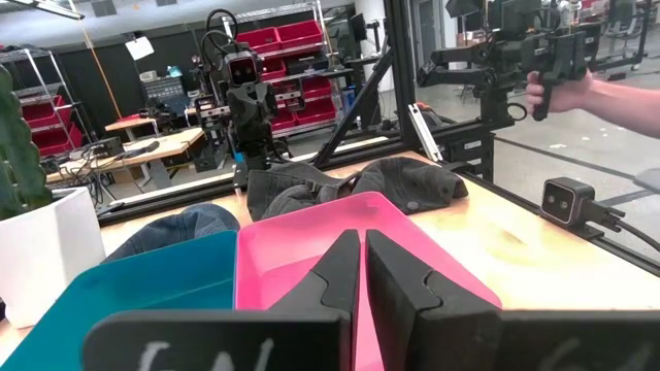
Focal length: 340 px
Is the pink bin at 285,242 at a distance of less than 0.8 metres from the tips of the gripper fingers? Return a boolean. true
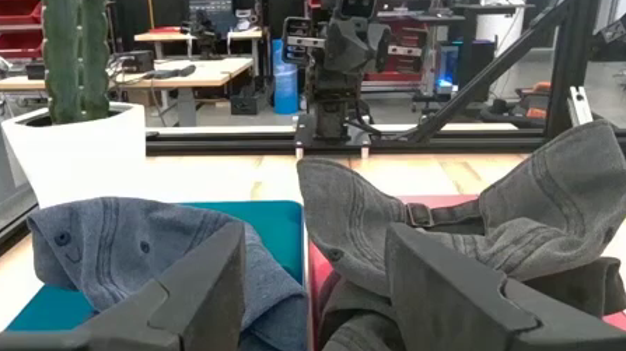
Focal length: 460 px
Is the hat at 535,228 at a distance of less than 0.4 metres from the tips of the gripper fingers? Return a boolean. true
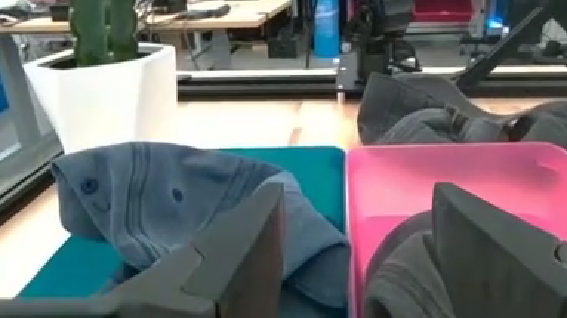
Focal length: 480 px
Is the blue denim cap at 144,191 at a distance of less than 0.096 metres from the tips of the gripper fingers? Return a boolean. false
